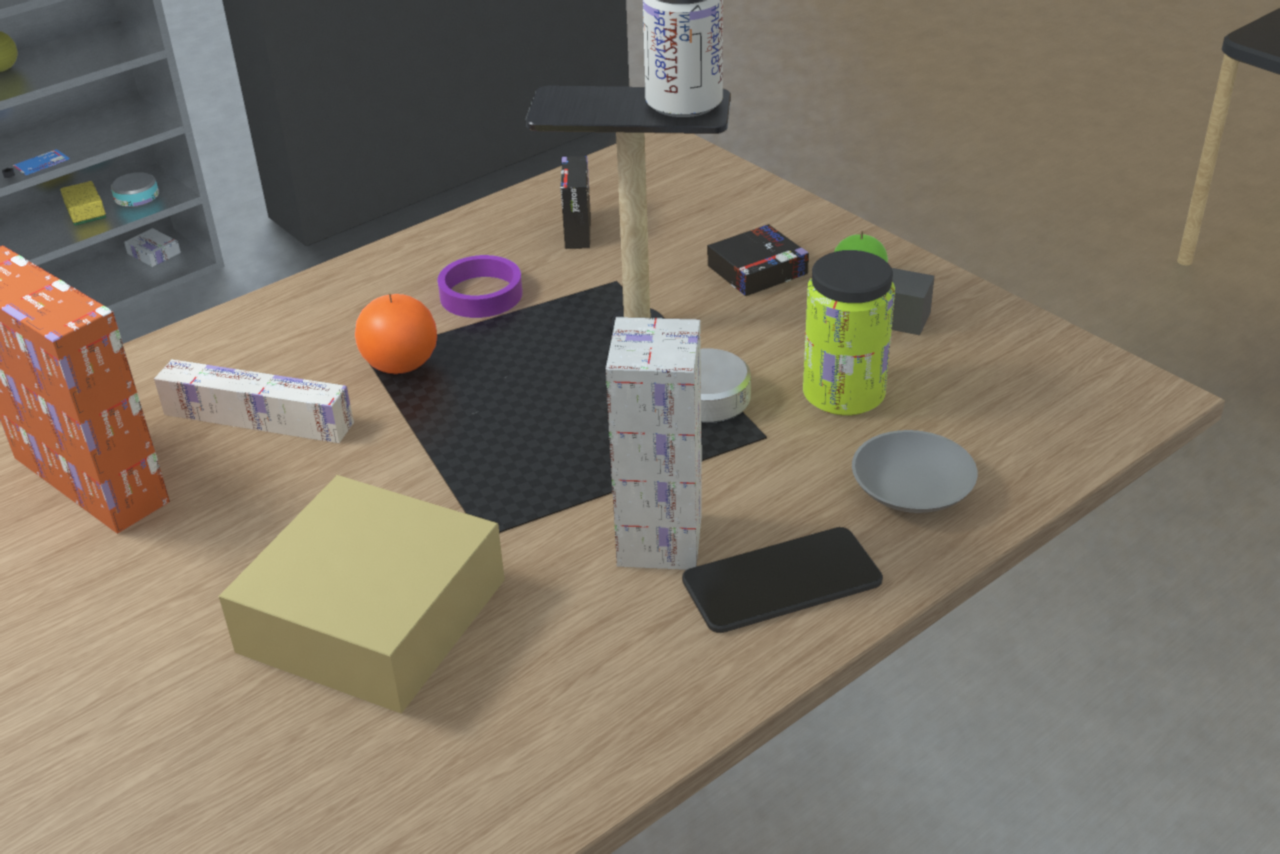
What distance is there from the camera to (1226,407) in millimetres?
2507

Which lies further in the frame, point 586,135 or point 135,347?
point 586,135

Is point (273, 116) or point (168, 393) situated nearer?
point (168, 393)

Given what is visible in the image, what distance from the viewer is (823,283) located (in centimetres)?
135.3

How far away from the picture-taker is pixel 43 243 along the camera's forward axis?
8.990 feet

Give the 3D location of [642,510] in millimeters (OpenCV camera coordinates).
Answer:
(2, 70, 1227)

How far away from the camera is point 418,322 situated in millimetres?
1466

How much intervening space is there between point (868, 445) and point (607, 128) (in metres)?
0.385

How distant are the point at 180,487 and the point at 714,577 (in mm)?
518

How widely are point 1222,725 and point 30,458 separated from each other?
152.2 cm

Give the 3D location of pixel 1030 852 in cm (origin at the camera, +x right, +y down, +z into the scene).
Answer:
(48.4, 52.8, 181.0)

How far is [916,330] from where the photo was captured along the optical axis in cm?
153.3

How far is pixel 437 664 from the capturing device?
3.876 ft

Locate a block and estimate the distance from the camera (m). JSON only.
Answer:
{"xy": [911, 300], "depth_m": 1.514}

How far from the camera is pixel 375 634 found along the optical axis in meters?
1.123

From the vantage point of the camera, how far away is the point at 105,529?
133.0cm

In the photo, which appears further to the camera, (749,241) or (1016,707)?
(1016,707)

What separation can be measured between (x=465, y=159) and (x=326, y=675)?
2.181 meters
